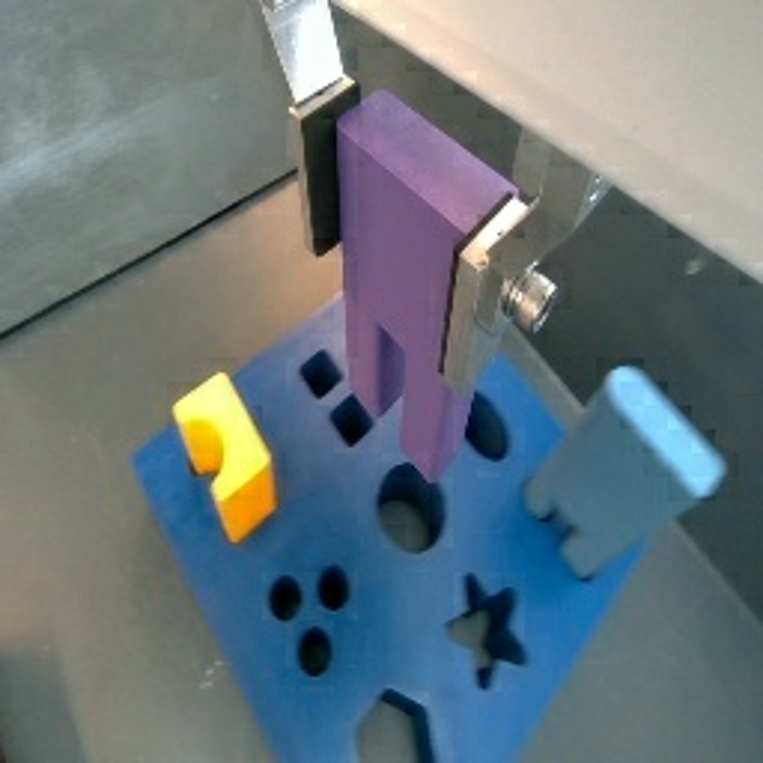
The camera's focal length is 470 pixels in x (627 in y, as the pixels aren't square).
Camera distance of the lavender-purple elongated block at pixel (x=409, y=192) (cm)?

That's 11.9 cm.

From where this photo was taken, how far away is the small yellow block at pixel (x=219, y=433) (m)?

The small yellow block at pixel (x=219, y=433) sits about 0.236 m away.

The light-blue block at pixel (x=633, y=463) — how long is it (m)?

around 0.080 m

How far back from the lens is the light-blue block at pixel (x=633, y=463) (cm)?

21.2 cm, roughly.

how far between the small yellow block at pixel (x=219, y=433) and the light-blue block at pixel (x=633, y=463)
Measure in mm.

About 199 mm.

